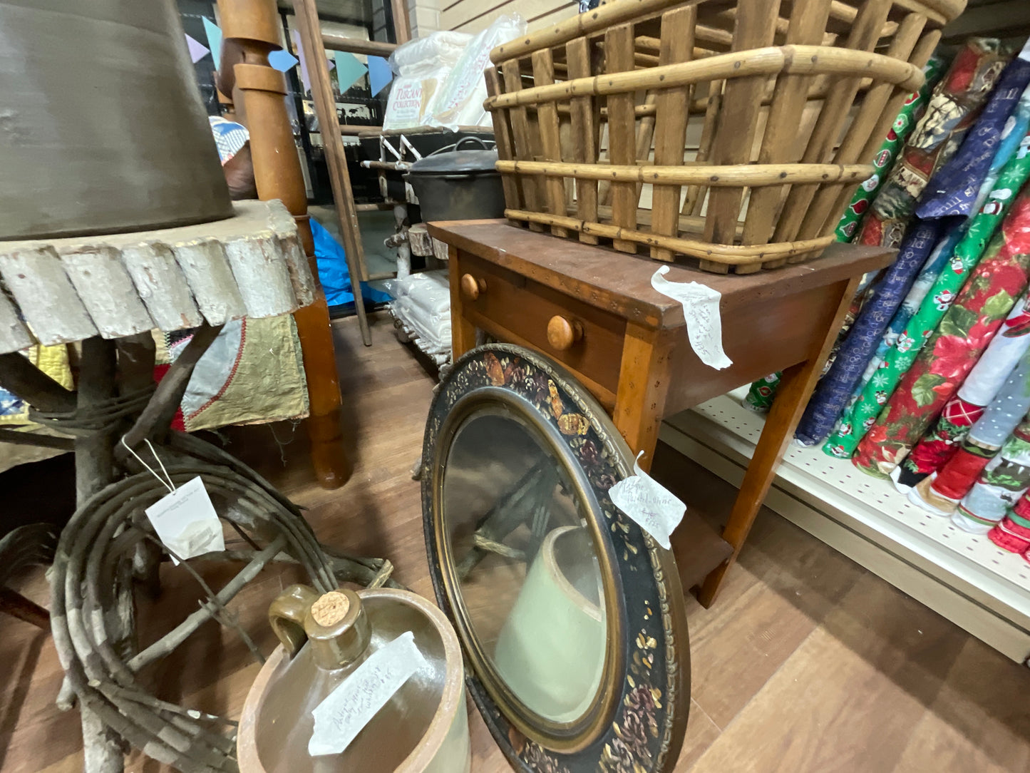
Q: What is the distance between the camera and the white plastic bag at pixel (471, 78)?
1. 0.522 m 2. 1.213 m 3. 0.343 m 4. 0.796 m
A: 2.
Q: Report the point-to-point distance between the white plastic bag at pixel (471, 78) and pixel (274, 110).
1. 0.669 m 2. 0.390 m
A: 1.
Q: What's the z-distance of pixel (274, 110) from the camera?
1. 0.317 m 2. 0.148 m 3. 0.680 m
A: 3.
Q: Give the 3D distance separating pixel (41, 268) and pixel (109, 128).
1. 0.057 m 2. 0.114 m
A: 2.
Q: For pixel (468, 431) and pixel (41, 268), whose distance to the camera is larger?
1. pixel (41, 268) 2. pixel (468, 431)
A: 2.
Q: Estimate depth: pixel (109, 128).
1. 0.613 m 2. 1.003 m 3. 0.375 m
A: 3.
